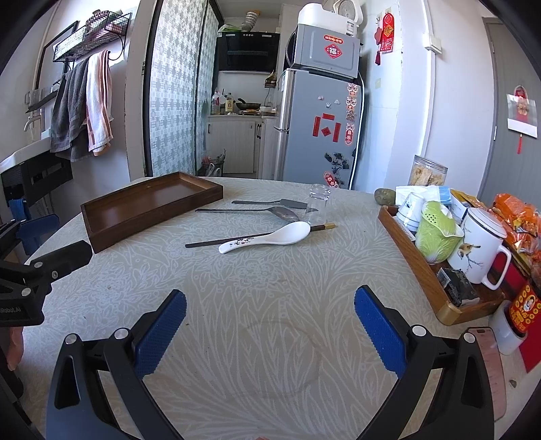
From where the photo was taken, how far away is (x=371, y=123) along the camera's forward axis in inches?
33.32

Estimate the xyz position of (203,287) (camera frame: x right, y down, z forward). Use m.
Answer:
(-0.074, 0.065, 0.215)

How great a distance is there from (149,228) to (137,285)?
0.431 feet

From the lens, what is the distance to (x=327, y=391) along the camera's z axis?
0.124 m

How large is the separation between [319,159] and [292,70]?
46.1 cm

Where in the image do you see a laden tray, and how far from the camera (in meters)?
[406,243], 0.288 meters

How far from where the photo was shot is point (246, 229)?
0.326 m

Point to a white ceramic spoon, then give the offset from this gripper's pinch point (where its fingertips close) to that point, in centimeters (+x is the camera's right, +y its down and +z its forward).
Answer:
(271, 237), offset (0.1, -2.4, 16.8)

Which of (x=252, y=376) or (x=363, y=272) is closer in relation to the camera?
(x=252, y=376)

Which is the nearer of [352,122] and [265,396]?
[265,396]

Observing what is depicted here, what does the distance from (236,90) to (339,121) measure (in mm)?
1941

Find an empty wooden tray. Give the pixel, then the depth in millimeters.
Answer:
(101, 233), 235 millimeters

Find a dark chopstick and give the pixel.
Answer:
(211, 243)

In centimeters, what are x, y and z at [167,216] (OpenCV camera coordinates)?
(-18.0, -2.1, 33.1)

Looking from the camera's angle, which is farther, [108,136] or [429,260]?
[108,136]

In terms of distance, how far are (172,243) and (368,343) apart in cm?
27.8

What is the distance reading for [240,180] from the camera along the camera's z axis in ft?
1.760

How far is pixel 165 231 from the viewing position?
303 mm

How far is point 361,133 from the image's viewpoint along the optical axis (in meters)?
0.932

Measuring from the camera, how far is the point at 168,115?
1.068 metres

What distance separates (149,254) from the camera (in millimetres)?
251

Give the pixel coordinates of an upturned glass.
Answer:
(320, 198)
